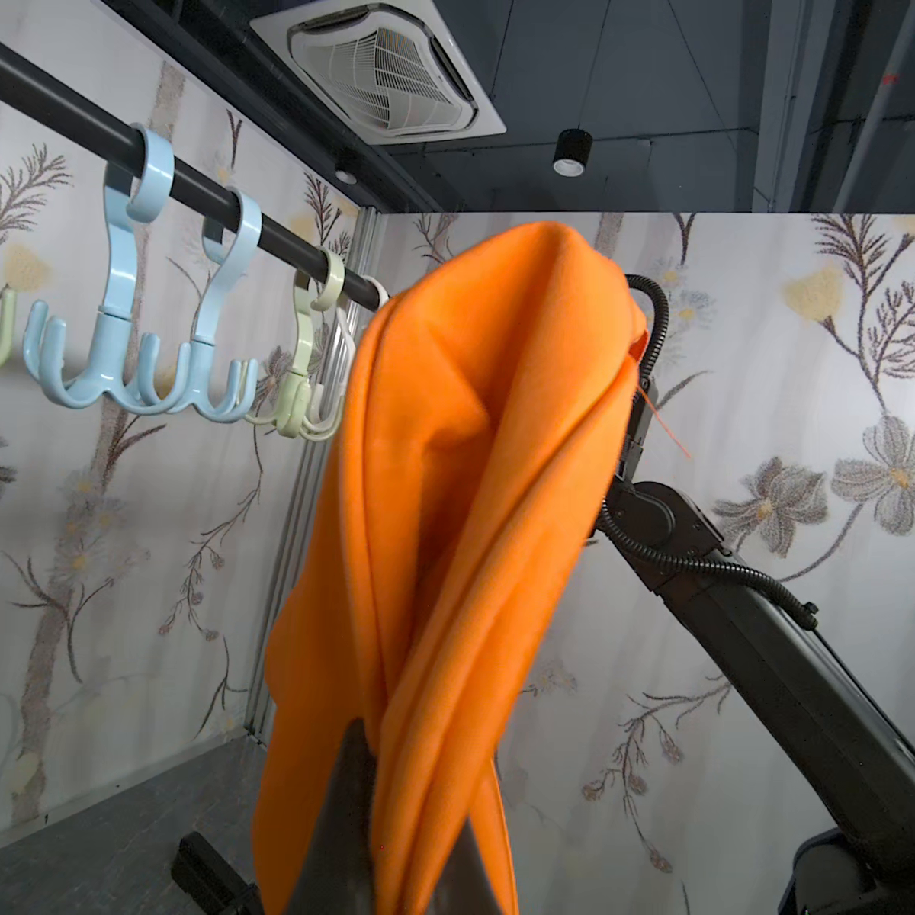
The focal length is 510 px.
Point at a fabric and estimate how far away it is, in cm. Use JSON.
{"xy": [517, 462], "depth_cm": 7.9}
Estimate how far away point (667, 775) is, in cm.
63.9
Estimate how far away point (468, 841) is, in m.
0.067
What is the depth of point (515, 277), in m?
0.097
